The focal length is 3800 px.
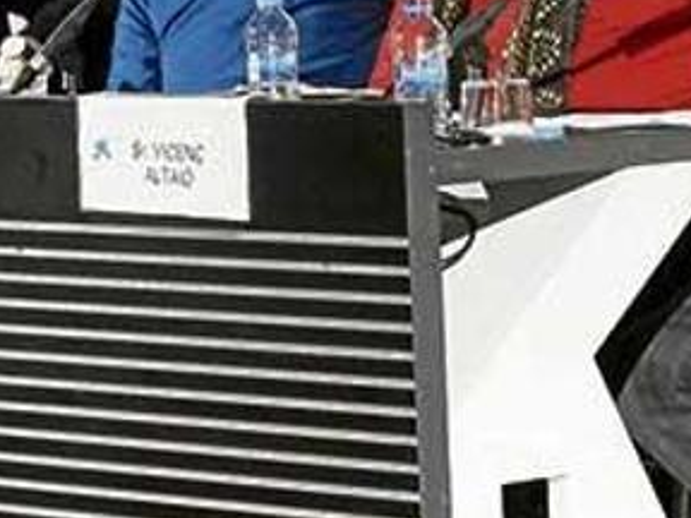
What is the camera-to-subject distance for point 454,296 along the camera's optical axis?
407 centimetres

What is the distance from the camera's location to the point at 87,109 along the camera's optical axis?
422cm

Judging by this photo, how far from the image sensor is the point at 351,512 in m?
3.96

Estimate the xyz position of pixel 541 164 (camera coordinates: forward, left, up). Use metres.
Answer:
(3.91, -0.20, 0.10)

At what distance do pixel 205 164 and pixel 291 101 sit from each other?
150 mm

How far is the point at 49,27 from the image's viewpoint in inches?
225

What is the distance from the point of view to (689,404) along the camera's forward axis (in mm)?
4625

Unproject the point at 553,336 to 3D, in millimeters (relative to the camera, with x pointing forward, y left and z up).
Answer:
(4081, -222, -83)

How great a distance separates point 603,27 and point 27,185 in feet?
3.29

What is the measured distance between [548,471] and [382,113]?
45 cm

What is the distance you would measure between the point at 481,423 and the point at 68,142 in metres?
0.58

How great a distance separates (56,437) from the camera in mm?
4303

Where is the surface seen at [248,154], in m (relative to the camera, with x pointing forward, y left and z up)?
(4.02, 0.10, 0.11)

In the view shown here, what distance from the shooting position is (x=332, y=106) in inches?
155

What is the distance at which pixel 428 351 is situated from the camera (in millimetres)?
3885

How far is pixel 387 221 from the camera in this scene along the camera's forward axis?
3894 mm

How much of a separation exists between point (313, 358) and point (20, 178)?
20.4 inches

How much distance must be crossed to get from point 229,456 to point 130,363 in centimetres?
18
